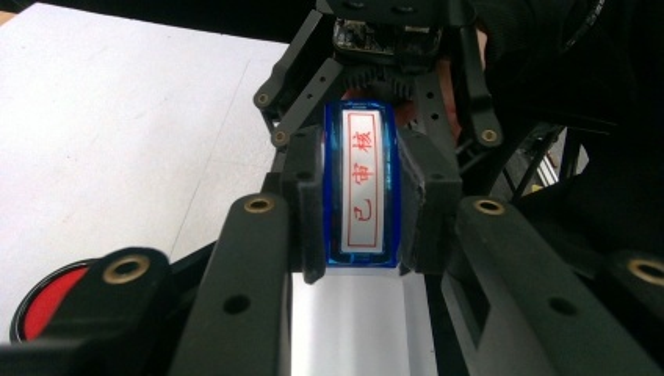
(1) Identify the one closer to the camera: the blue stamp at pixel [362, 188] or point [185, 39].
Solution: Of the blue stamp at pixel [362, 188] and point [185, 39], the lower depth value goes to the blue stamp at pixel [362, 188].
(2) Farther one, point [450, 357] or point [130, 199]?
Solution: Ranking point [450, 357] and point [130, 199] by depth, the farther comes out as point [130, 199].
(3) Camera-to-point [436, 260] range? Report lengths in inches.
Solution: The depth of point [436, 260] is 3.7 inches.
